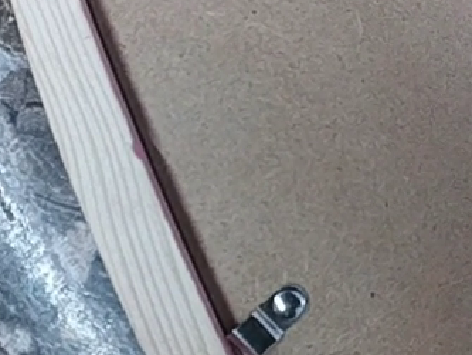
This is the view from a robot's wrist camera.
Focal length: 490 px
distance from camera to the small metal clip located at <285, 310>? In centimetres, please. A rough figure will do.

10 cm.

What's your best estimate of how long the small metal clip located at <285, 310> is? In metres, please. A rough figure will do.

0.02 m.

